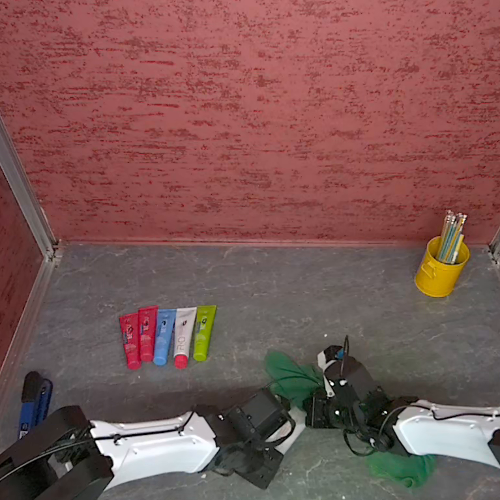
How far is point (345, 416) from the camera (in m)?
0.777
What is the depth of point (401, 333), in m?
1.070
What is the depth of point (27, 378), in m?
0.934
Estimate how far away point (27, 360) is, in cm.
102.0
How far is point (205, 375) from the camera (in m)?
1.000
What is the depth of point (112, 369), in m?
1.004
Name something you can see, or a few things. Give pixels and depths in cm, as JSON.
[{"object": "dark red tube", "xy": [130, 331], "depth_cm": 104.7}, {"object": "white tube red cap", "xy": [185, 317], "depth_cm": 107.5}, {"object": "blue tube", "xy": [165, 323], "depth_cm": 106.1}, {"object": "green tube", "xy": [205, 315], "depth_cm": 107.8}, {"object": "blue stapler", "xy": [36, 393], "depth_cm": 93.3}, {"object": "yellow cup", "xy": [436, 278], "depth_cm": 107.1}]
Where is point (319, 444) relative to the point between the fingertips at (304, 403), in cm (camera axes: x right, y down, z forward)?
2.4, 6.9, -3.4
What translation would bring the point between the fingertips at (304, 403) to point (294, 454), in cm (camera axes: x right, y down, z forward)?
-2.4, 8.4, -4.5
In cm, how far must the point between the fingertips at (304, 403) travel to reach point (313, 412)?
10.9
